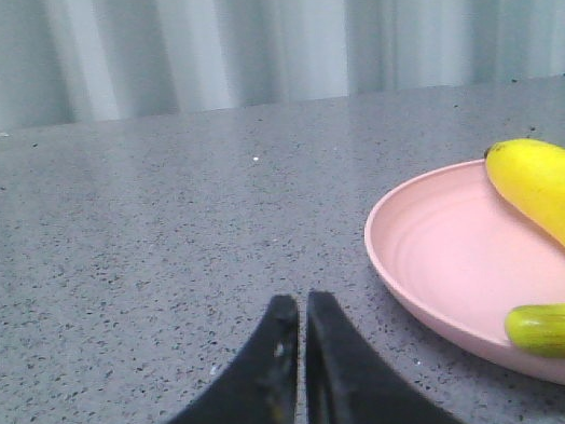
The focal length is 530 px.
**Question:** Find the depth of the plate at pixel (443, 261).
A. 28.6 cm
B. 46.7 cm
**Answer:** A

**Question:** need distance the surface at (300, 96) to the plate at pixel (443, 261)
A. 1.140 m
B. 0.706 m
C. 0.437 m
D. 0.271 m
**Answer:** C

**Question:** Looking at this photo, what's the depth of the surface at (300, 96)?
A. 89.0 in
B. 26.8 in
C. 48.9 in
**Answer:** B

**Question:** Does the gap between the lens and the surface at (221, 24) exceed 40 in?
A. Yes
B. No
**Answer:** B

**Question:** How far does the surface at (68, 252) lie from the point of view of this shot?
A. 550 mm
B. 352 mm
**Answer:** B

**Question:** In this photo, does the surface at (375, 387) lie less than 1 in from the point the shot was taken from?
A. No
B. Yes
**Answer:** A

